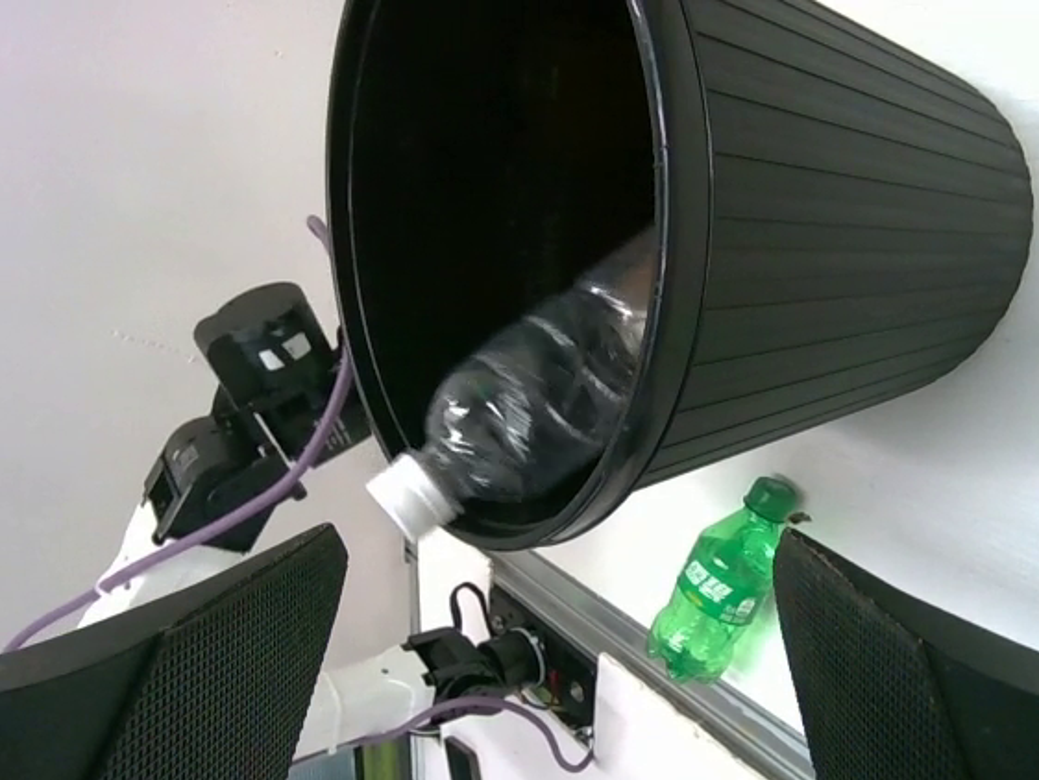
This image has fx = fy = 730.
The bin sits 0.219 m from the camera.
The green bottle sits 0.481 m from the camera.
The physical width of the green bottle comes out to 0.057 m.
